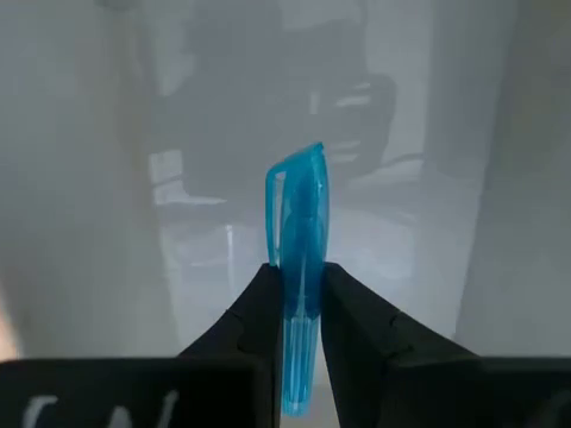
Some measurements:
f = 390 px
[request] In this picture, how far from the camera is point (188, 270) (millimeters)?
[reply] 150 mm from the camera.
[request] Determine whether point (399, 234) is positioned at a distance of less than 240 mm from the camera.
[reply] yes
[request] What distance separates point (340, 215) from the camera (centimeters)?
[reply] Roughly 14.8 cm.
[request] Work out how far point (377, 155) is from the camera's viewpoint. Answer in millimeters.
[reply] 141 mm from the camera.
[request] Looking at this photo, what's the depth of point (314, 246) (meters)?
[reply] It's 0.097 m away.
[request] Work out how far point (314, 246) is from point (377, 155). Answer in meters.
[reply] I'd say 0.058 m.
